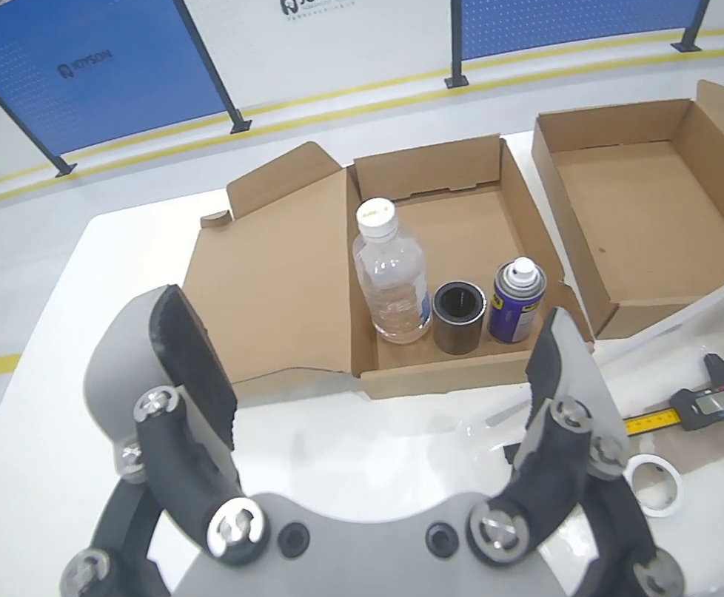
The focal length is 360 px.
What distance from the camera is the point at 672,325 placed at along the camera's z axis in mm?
264

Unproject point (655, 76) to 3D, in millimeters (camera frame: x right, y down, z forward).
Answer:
(1695, -1284, 1870)

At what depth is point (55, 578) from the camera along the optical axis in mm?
339

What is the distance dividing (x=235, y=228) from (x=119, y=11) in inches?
91.09

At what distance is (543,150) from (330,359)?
0.39 metres

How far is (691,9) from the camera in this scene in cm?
181.8

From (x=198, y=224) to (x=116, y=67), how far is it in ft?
7.76

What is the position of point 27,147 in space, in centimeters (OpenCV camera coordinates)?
(-255.4, -114.7, 254.3)

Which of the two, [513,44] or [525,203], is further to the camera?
[513,44]

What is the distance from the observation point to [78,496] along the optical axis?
0.38 meters

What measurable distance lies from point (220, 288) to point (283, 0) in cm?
215.5

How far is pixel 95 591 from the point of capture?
0.205 feet

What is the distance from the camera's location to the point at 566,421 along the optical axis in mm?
81

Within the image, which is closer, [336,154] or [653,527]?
[653,527]

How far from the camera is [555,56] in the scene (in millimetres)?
2098

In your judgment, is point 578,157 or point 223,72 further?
point 223,72

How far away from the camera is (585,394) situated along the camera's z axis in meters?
0.09
